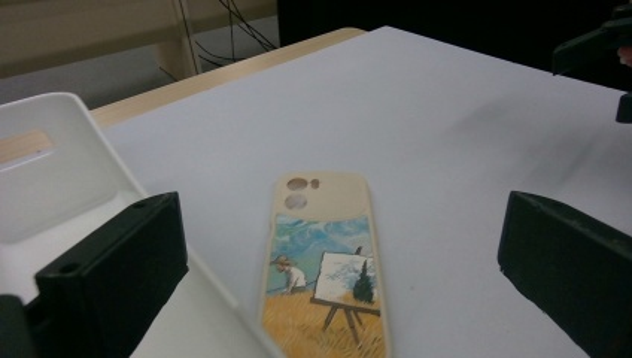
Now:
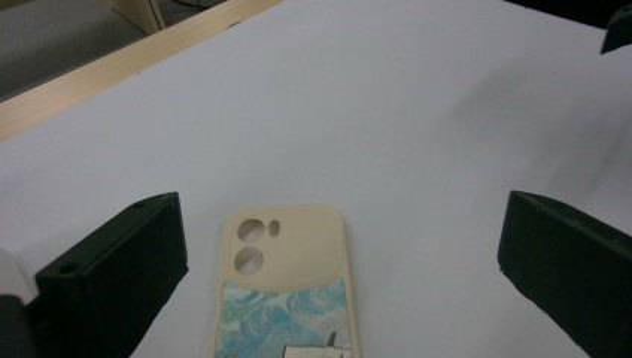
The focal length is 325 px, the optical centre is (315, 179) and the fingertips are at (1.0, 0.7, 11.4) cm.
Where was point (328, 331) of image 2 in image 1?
[356, 246]
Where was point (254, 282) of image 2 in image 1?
[300, 214]
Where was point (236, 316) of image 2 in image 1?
[286, 233]
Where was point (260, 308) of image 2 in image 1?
[304, 229]
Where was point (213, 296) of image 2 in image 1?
[269, 221]
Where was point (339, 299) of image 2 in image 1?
[363, 228]
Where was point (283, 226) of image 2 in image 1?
[321, 182]
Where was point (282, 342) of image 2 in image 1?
[321, 249]
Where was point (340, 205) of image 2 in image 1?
[364, 174]
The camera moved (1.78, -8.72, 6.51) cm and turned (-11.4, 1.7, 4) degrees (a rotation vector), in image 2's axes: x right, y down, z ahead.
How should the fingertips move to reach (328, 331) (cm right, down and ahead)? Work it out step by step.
Match in image 1: (356, 246)
Lens distortion: small
With the camera's turn undone = (356, 246) rotated by (11.4, -1.7, -4) degrees = (348, 178)
Shift in y = 178 - 331 = -153 px
Pixels from centre = 178 - 179 = -1 px
Depth = (focal length · move down - pixels from centre · move ahead) / shift = (325 · (-8.72) - (-1) · 6.51) / (-153) = (-2834 - (-6.51)) / (-153) = -2827.49 / (-153) = 18.5 cm
Right of the camera = (x - centre x) · depth / focal length = (328 - 315) · 18.5 / 325 = 0.7 cm
Down from the camera = (y - centre y) · depth / focal length = (331 - 179) · 18.5 / 325 = 8.7 cm
From the fingertips = (right, down, depth) - fingertips = (0.7, 8.7, 18.5) - (1.0, 0.7, 11.4) = (-0.3, 8.0, 7.1) cm
Between the fingers? no
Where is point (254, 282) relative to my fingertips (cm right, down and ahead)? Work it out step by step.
Match in image 1: (300, 214)
Lens distortion: small
With the camera's turn undone = (300, 214) rotated by (11.4, -1.7, -4) degrees = (291, 150)
Shift in y = 150 - 282 = -132 px
Pixels from centre = 150 - 179 = -29 px
Depth = (focal length · move down - pixels from centre · move ahead) / shift = (325 · (-8.72) - (-29) · 6.51) / (-132) = (-2834 - (-188.79)) / (-132) = -2645.21 / (-132) = 20.0 cm
Right of the camera = (x - centre x) · depth / focal length = (254 - 315) · 20.0 / 325 = -3.8 cm
Down from the camera = (y - centre y) · depth / focal length = (282 - 179) · 20.0 / 325 = 6.3 cm
From the fingertips = (right, down, depth) - fingertips = (-3.8, 6.3, 20.0) - (1.0, 0.7, 11.4) = (-4.8, 5.6, 8.6) cm
Between the fingers? no
